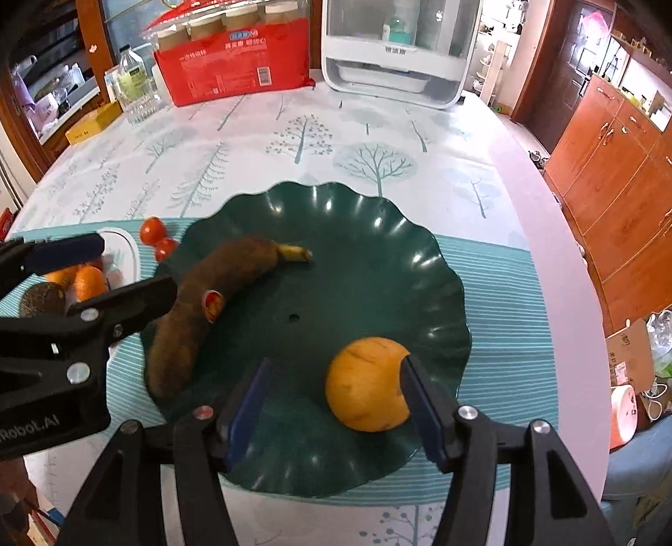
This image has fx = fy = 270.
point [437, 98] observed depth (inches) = 15
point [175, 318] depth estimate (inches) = 6
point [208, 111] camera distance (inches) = 15
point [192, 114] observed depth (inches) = 15
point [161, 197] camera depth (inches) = 10
